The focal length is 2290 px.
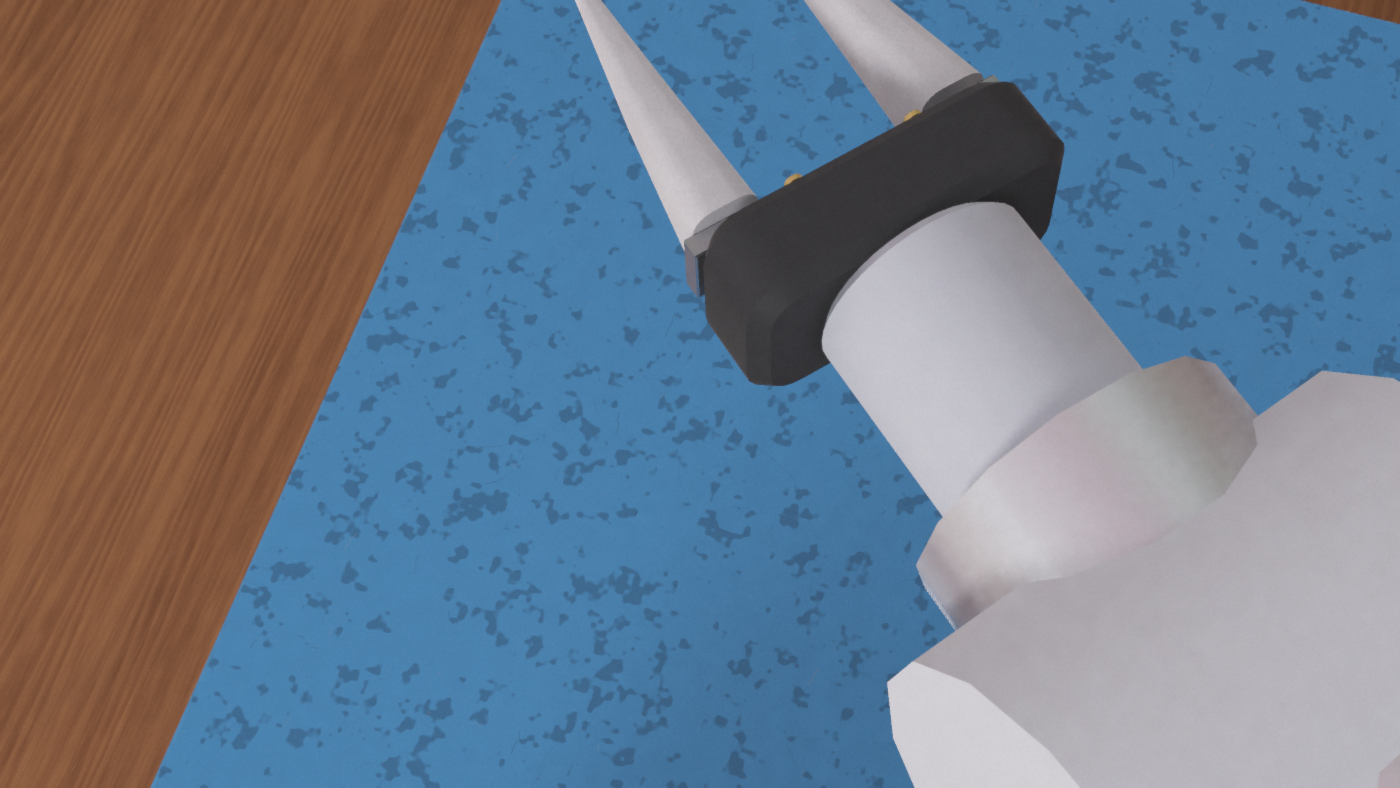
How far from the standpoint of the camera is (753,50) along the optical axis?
97.4cm

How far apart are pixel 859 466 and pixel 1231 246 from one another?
0.184 meters

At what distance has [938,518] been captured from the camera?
34.23 inches

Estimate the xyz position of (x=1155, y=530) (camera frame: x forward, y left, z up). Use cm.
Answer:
(47.8, -9.5, -2.8)

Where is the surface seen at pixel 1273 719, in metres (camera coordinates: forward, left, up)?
(0.445, -0.111, -0.063)

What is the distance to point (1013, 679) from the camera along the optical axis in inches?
17.99

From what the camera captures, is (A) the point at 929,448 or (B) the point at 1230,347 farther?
(B) the point at 1230,347

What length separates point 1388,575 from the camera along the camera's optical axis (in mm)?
460

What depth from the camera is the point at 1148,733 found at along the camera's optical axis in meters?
0.443

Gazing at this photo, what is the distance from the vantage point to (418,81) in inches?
72.53

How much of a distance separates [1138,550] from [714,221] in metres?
0.137

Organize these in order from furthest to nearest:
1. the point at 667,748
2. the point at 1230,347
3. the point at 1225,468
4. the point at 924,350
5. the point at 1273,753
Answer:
the point at 1230,347
the point at 667,748
the point at 924,350
the point at 1225,468
the point at 1273,753

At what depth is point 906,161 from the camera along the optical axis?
0.540 meters

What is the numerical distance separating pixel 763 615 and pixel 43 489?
37.69 inches

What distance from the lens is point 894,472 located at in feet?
2.882

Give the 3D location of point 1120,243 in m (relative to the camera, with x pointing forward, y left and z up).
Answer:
(0.929, -0.170, 0.061)

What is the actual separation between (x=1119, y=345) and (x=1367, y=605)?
0.094 m

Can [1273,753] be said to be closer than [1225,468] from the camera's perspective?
Yes

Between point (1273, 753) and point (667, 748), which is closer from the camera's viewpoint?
point (1273, 753)

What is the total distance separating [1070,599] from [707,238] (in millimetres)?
134

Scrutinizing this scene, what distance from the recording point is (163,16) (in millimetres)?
1872

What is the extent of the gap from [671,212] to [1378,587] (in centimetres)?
19.8

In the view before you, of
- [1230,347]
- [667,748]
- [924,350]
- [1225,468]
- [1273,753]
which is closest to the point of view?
[1273,753]
